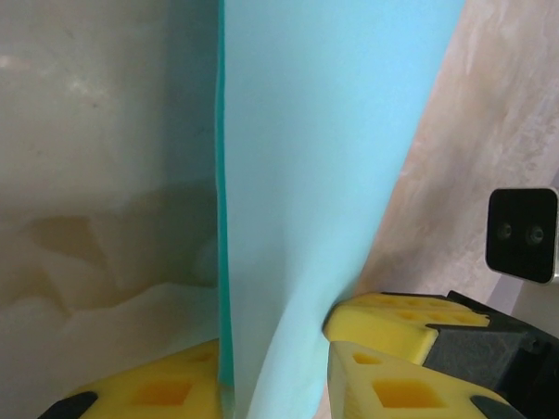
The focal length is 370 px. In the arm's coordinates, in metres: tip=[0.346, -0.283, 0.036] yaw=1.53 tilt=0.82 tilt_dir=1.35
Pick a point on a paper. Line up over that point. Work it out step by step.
Paper: at (328, 82)
Where the gripper would land: (240, 323)
Offset right in the image ≈ 0.033 m
Offset up in the image ≈ 0.060 m
Image right, in the arm's axes = (cos(yaw), sin(yaw)) = (cos(1.53), sin(1.53)) = (0.041, 0.999)
Image up, in the arm's axes = (-sin(yaw), cos(yaw)) = (-0.999, 0.041)
Move = offset right × image right + offset up × image up = 0.033 × (0.041, 0.999) + 0.060 × (-0.999, 0.041) = (-0.059, 0.035) m
Target = tip + move = (0.346, -0.283) + (-0.059, 0.035) = (0.287, -0.248) m
Length of the move = √((-0.059)² + 0.035²) = 0.069 m
Already lined up (within 0.02 m)? 0.069 ≥ 0.02, so no
